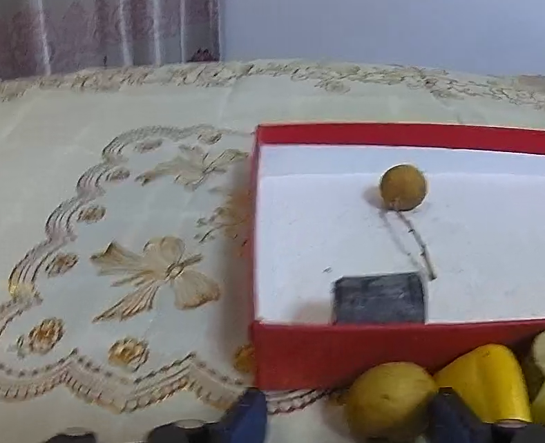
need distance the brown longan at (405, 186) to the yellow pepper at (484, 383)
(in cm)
approx. 15.0 centimetres
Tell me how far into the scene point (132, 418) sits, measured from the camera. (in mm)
approx. 174 millimetres
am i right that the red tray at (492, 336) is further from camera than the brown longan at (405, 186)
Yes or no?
no
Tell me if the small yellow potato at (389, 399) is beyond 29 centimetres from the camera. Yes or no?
no
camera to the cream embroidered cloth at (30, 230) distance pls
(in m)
approx. 0.289 metres
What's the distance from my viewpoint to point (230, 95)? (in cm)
approx. 48.6 centimetres
